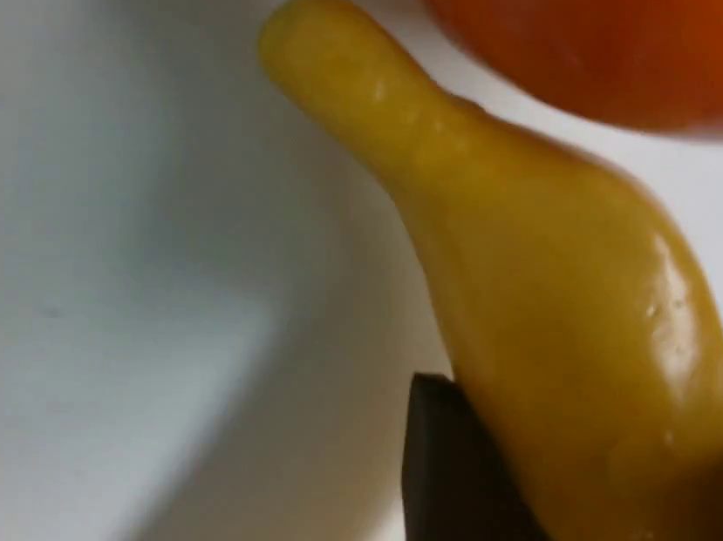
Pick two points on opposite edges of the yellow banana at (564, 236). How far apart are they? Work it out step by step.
True span ≈ 2.7 cm
Opposite edges: (435, 315), (644, 189)
Span in the image = sqrt((644 - 435)^2 + (315 - 189)^2) = 244 px
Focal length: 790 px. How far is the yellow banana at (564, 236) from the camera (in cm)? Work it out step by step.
Distance from the camera = focal length * true span / span in the image = 790 * 2.7 / 244 = 8.7 cm
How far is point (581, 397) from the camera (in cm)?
8.5
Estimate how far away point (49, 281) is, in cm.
12.0
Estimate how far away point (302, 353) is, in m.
0.134
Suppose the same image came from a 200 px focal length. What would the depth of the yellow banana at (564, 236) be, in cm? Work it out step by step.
Distance from the camera = focal length * true span / span in the image = 200 * 2.7 / 244 = 2.2 cm
